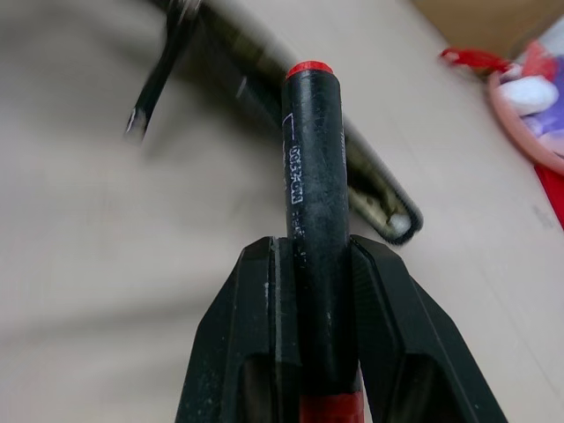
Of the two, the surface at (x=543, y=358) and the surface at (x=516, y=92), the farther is the surface at (x=516, y=92).
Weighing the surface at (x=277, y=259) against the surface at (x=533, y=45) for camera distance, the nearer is the surface at (x=277, y=259).
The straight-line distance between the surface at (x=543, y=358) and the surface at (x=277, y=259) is 0.28m.
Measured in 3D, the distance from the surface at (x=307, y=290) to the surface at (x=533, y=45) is 0.59m.
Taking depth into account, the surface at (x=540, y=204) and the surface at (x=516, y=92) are 0.15m apart.
